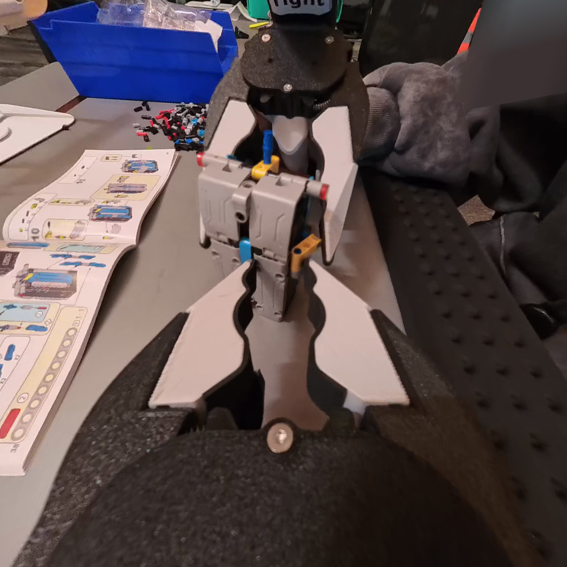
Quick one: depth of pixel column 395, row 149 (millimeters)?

Pixel column 395, row 149 is at a depth of 271 mm.

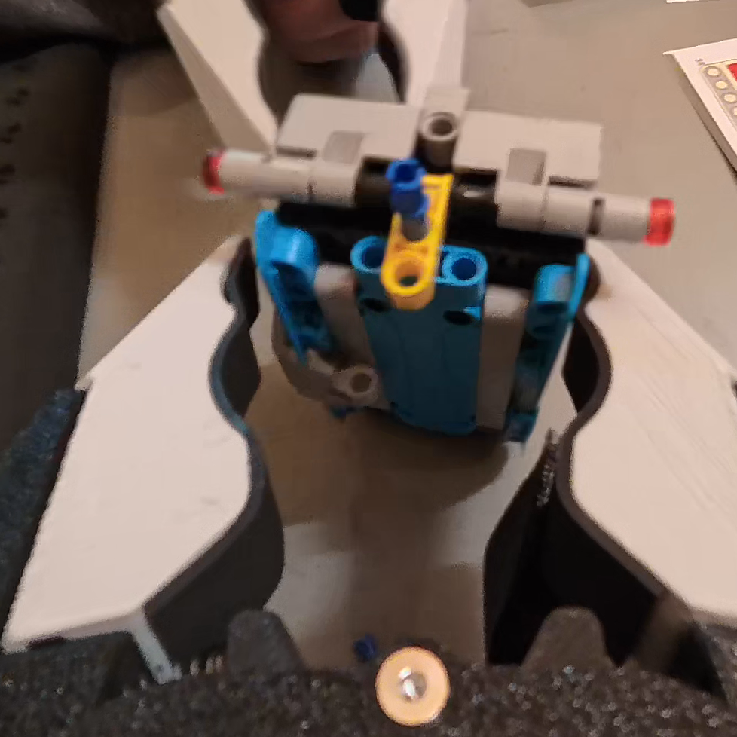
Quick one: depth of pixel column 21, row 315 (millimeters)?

Pixel column 21, row 315 is at a depth of 216 mm.

